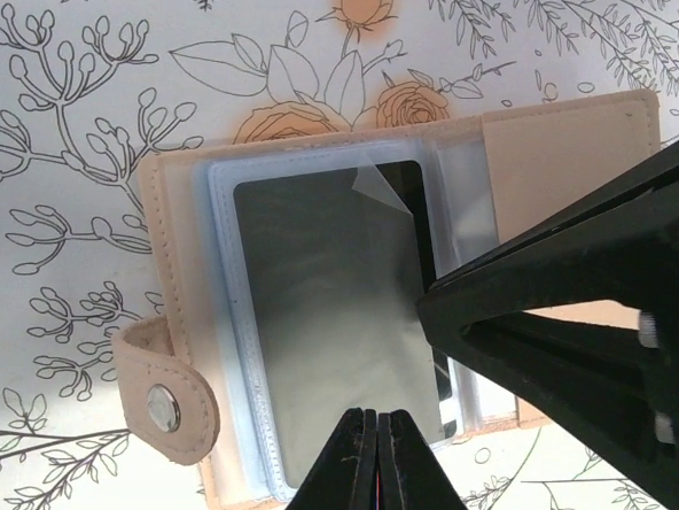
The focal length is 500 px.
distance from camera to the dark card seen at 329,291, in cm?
The camera is 13.8 centimetres from the dark card seen at 329,291.
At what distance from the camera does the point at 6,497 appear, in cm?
The point at 6,497 sits about 12.8 centimetres away.
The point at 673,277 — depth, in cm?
I'd estimate 7.0 centimetres.
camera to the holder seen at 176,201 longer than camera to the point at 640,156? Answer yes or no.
no
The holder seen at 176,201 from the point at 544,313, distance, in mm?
They're about 111 millimetres apart.
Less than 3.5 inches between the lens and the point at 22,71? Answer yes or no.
no
